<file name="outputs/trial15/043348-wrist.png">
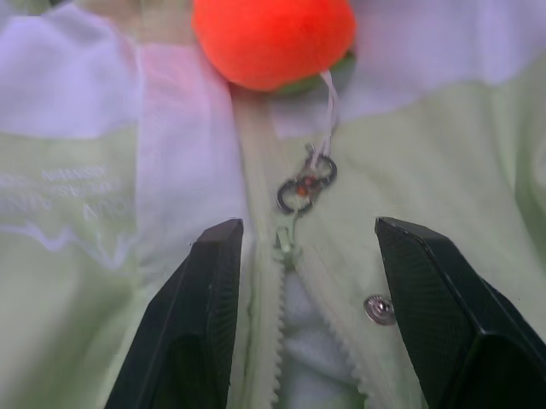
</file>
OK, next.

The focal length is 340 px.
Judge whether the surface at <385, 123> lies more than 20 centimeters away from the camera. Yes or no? no
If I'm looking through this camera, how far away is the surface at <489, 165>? 12.7 centimeters from the camera.
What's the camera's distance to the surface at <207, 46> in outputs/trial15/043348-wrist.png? The depth is 14.9 centimeters.
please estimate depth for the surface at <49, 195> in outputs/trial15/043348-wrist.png Around 11.8 centimeters.
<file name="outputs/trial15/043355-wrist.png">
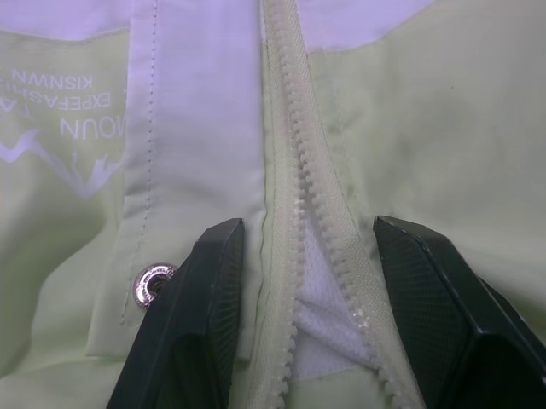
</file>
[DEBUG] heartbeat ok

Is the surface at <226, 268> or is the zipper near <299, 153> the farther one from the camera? It's the zipper near <299, 153>.
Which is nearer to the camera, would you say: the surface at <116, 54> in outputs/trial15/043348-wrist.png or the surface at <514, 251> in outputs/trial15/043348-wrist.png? the surface at <514, 251> in outputs/trial15/043348-wrist.png
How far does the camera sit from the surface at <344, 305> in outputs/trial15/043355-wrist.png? About 8.9 centimeters.
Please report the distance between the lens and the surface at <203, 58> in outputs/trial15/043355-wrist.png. Its depth is about 11.9 centimeters.
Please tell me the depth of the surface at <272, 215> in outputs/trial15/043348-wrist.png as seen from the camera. About 12.1 centimeters.
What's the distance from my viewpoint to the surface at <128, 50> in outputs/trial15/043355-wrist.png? It's about 12.1 centimeters away.
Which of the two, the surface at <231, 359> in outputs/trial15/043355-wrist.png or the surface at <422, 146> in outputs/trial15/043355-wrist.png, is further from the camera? The surface at <422, 146> in outputs/trial15/043355-wrist.png.
